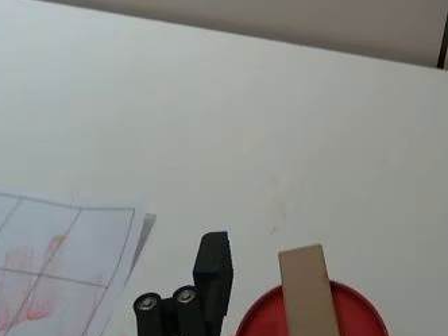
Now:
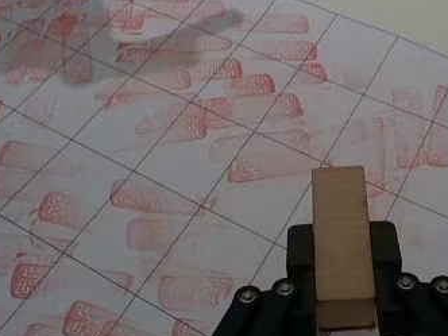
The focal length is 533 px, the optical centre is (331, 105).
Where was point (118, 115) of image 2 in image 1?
out of view
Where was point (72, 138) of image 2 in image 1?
out of view
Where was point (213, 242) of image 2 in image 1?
out of view
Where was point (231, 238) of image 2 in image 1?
out of view
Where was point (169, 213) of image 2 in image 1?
out of view
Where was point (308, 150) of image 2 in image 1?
out of view
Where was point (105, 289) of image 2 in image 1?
out of view
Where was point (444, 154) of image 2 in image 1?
[46, 304]
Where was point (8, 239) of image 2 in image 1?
out of view
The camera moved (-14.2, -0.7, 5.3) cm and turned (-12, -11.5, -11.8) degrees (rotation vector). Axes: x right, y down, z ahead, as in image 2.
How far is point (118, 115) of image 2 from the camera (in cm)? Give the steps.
Match in image 1: out of view, so can't triangulate
Depth by eye ≈ 23.9 cm
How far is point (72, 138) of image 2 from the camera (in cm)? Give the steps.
Match in image 1: out of view, so can't triangulate
Depth by eye ≈ 23.4 cm
